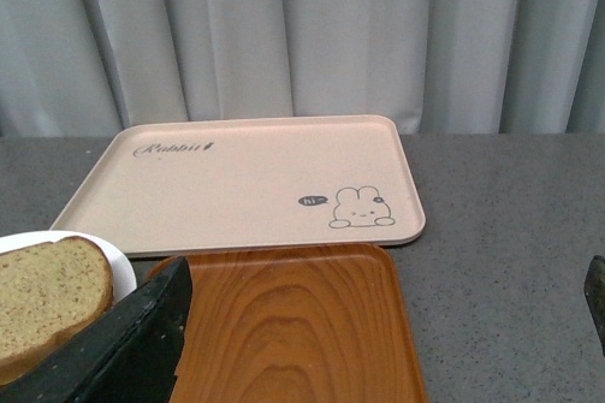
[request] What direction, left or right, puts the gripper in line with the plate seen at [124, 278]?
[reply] Left.
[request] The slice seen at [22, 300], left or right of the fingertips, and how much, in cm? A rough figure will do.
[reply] 23 centimetres to the left.
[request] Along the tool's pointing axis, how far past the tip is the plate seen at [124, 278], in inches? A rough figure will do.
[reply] 8 inches.
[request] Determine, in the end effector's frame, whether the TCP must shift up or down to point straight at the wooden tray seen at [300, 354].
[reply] Down.
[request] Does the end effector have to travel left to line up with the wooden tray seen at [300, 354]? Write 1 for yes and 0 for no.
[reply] 1
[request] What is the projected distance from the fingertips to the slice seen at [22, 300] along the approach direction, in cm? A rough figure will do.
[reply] 16 centimetres.
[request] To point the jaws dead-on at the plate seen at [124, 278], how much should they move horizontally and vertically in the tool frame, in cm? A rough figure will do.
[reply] 19 centimetres to the left, then 21 centimetres down.
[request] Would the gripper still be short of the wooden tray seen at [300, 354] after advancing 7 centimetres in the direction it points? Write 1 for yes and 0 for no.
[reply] 1
